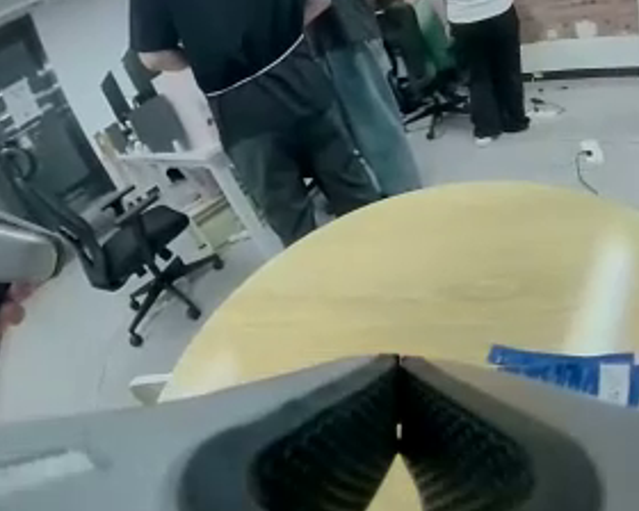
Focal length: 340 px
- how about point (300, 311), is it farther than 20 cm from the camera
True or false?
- true
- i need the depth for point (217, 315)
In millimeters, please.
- It's roughly 496 mm from the lens.
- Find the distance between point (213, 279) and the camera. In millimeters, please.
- Point (213, 279) sits about 2064 mm away.
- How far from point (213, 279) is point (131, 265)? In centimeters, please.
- My estimate is 50 cm.
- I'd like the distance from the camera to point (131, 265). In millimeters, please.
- It's about 1662 mm away.
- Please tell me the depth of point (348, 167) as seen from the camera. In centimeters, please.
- 112 cm from the camera.
